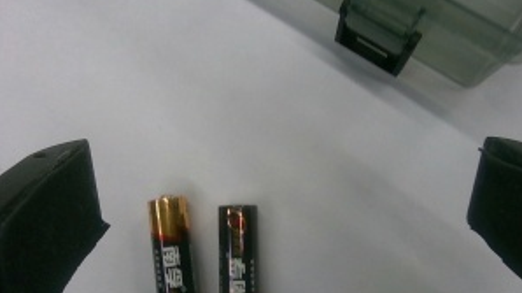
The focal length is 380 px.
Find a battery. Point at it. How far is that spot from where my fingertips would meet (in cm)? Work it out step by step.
Where the fingertips would meet: pixel (285, 181), depth: about 11.2 cm
Battery: pixel (167, 207), depth: about 13.7 cm
Ahead = object depth - fingertip depth = 13.7 - 11.2 = 2.5 cm
Right of the fingertips: about -4.0 cm
Down from the fingertips: about 1.1 cm
Total distance = sqrt(ahead^2 + right^2 + down^2) = sqrt(2.5^2 + (-4.0)^2 + 1.1^2) = 4.8 cm
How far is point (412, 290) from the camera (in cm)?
13.2
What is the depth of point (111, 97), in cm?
15.8
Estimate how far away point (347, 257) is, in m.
0.136
